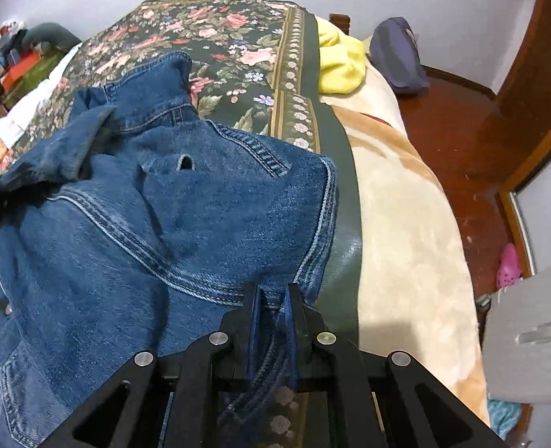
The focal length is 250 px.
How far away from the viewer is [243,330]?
0.08m

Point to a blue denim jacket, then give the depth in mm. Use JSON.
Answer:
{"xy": [143, 245], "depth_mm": 131}

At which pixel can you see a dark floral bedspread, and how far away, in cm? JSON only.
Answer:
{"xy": [231, 41], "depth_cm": 32.3}

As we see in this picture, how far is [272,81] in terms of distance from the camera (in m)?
0.28

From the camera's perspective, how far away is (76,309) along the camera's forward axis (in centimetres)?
10.6

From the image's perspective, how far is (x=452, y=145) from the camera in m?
0.94

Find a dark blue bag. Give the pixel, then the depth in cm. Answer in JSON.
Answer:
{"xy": [398, 57], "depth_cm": 95.6}

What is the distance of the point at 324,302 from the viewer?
0.13 meters

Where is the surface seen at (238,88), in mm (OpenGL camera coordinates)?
(-35, 131, -210)

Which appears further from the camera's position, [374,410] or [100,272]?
[100,272]

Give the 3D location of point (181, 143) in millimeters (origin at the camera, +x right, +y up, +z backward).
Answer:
(-75, 64, -179)

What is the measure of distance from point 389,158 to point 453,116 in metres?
1.39

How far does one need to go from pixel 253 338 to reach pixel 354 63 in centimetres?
40.1

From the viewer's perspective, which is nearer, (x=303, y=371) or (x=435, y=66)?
(x=303, y=371)

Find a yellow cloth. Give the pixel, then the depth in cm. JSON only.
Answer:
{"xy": [338, 57], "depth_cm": 29.9}

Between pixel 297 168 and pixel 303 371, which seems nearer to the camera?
pixel 303 371

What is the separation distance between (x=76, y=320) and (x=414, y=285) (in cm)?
21.6

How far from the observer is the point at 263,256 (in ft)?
0.41

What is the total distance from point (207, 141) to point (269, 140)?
4.7cm

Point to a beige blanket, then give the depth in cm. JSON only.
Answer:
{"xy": [410, 237], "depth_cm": 15.7}

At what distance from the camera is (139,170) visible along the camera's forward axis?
16.4 centimetres

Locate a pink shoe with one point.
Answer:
(508, 267)

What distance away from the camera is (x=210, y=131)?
17.7 cm
